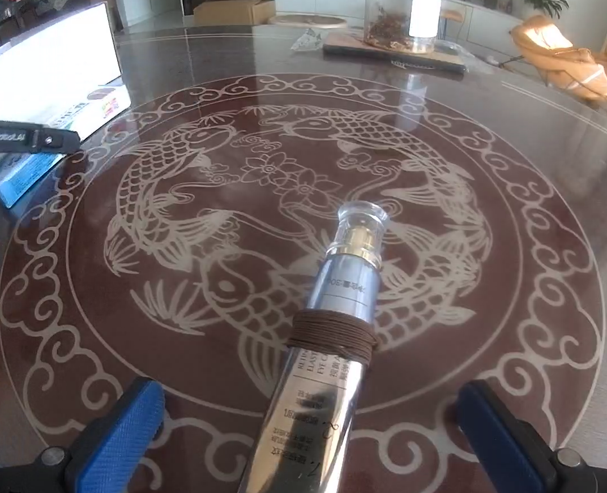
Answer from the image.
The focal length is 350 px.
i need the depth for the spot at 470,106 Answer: Roughly 26.3 centimetres.
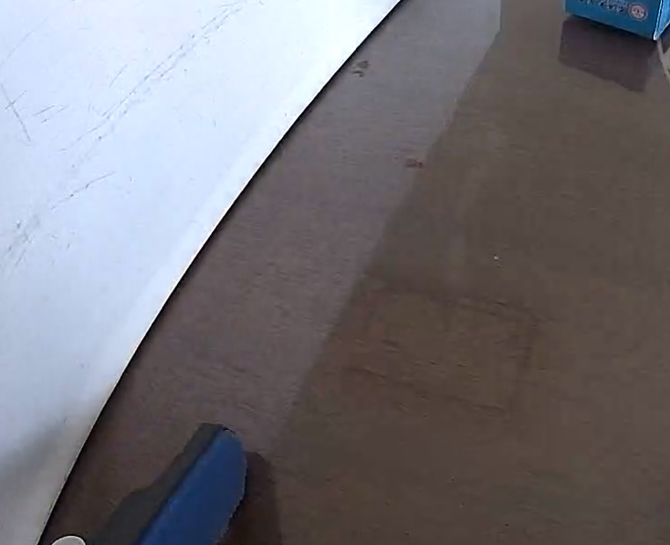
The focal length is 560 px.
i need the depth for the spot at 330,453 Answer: Roughly 11.9 centimetres.
